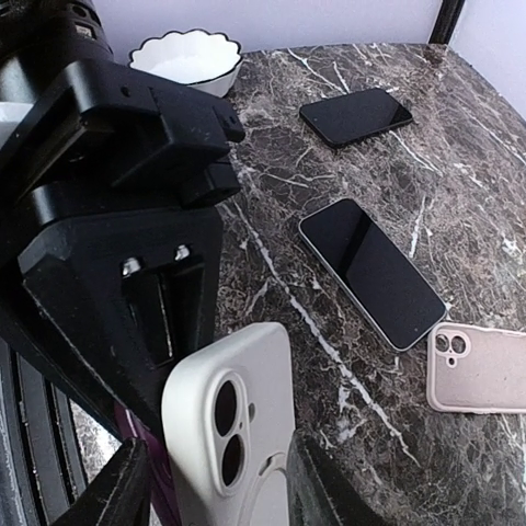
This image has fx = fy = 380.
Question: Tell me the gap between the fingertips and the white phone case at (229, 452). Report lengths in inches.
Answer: 0.2 inches.

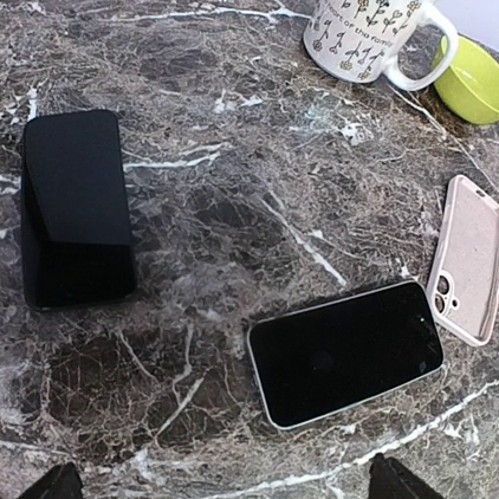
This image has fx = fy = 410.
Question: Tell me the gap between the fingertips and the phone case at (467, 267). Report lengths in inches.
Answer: 12.1 inches.

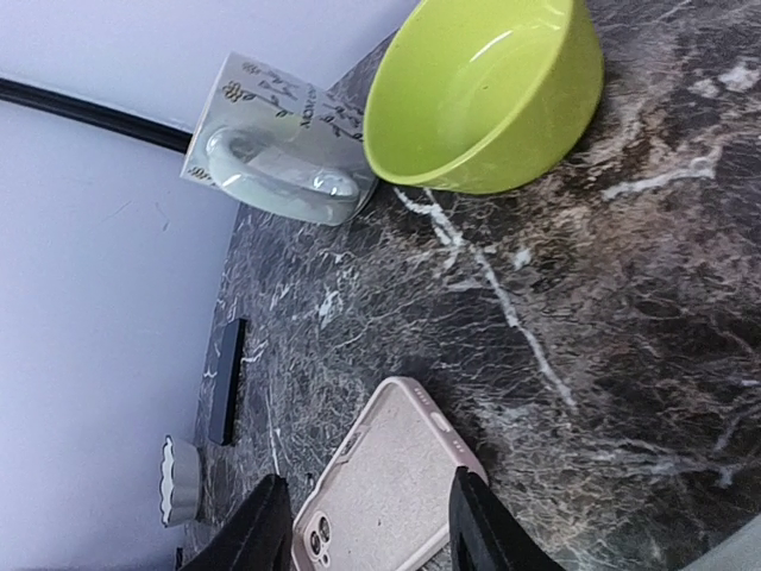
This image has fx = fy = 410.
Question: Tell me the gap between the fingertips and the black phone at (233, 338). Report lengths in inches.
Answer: 15.1 inches.

